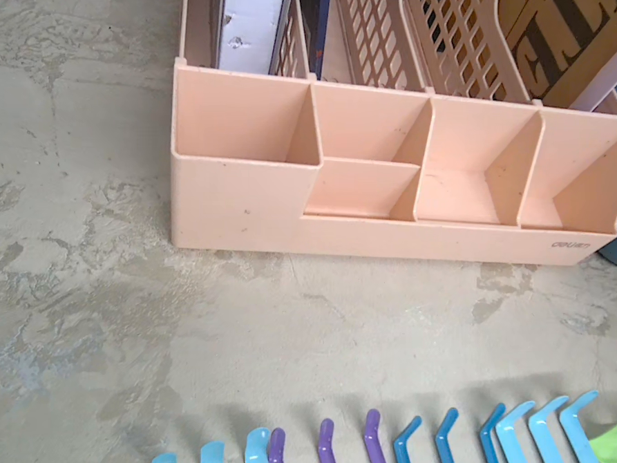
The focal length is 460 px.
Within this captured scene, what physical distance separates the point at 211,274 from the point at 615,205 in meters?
0.296

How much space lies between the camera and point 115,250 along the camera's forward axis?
1.007 ft

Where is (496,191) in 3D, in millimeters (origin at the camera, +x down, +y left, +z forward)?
(-26, -137, 363)

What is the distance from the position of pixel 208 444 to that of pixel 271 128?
0.187 m

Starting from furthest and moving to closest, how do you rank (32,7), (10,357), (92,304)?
(32,7)
(92,304)
(10,357)

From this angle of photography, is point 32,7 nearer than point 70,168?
No

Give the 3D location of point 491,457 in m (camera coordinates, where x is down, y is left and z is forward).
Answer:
(0.134, -0.114, 0.290)

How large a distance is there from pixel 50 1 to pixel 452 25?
1.187 ft

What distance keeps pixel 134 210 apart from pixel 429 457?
0.825 ft

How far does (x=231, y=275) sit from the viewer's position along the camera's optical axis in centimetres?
31.8

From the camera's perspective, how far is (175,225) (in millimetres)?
292

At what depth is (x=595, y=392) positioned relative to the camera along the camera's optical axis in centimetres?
31.0

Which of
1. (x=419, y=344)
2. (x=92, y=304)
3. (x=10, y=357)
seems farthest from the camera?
(x=419, y=344)

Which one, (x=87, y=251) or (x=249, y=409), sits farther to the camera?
(x=87, y=251)

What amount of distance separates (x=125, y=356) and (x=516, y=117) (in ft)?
0.959

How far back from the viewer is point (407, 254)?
34.8cm

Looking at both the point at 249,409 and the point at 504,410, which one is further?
the point at 504,410

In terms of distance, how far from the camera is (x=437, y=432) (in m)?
0.291

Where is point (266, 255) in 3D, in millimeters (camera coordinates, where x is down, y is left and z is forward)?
(17, 32, 333)

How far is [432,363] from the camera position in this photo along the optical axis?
319 millimetres

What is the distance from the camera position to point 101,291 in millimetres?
290

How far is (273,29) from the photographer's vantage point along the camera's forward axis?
34.3cm

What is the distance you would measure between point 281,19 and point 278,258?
0.506 ft
